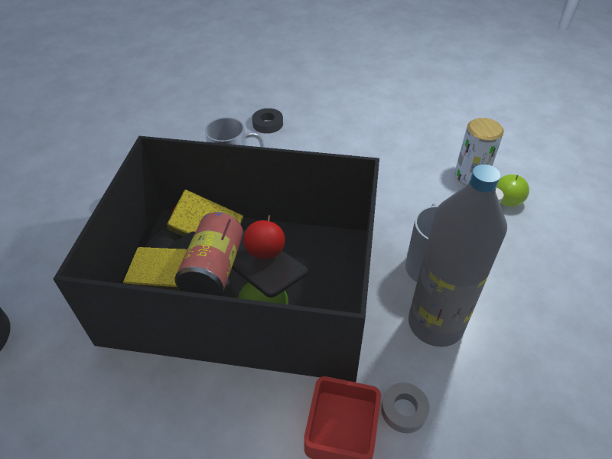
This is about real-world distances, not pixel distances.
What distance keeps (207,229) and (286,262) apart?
5.07 inches

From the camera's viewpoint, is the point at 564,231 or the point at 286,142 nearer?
the point at 564,231

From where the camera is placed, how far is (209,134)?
982 mm

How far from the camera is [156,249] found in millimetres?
762

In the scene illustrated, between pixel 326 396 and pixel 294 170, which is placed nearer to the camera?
pixel 326 396

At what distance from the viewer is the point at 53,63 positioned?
1.34 metres

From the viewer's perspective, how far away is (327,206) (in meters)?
0.90

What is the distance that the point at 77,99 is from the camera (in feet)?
4.03

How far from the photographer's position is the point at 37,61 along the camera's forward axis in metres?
1.35

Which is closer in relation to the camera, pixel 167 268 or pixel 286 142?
pixel 167 268

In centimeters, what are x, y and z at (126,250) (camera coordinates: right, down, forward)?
(-29.5, 3.5, 84.4)

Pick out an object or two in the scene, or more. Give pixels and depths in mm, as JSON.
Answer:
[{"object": "tray", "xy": [342, 420], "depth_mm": 702}, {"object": "can", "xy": [478, 147], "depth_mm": 943}]

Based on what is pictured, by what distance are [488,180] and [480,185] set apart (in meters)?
0.01

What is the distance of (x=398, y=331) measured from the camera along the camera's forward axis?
2.616 feet

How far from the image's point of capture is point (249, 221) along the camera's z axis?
95.3 cm

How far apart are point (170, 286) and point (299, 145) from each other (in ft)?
1.63

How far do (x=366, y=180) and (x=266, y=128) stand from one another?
363mm

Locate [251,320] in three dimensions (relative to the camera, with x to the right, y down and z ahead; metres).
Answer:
(-0.070, 0.117, 0.660)
